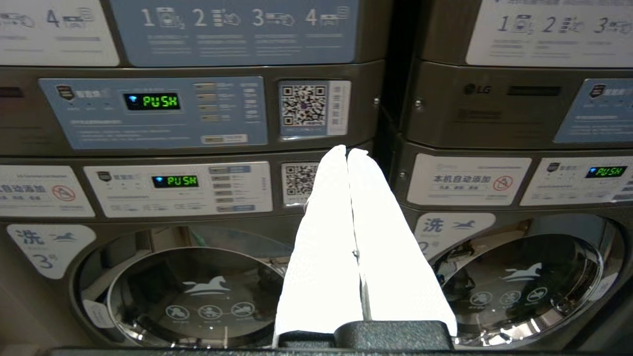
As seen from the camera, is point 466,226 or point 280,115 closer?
point 280,115

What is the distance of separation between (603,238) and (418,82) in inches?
22.96

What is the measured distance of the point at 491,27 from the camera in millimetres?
418

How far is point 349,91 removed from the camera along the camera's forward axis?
1.521 feet

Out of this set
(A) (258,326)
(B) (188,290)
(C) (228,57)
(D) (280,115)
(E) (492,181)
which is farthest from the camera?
(A) (258,326)

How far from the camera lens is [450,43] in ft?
1.435

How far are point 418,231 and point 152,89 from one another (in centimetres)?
51.4

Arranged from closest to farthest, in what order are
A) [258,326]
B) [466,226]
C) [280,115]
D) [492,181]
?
[280,115]
[492,181]
[466,226]
[258,326]

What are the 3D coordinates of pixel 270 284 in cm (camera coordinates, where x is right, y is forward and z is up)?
(-10.2, 71.8, -23.5)

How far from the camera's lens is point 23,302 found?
0.726 metres

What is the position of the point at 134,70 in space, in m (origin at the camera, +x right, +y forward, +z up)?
(-0.230, 0.411, 0.135)

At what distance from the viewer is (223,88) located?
434 millimetres

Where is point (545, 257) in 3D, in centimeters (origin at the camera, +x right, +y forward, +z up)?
(51.7, 73.3, -18.0)

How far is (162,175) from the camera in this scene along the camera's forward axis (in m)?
0.508

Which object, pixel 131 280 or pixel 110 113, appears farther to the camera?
pixel 131 280

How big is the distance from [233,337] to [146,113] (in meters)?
0.622

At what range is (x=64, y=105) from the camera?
1.420ft

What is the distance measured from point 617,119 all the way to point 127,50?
2.309 ft

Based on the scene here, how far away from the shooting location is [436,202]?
59.5cm

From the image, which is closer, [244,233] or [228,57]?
[228,57]

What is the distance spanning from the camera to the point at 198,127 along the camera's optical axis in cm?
46.3

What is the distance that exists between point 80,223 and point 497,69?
2.324 ft

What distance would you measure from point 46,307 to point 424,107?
92.3 cm
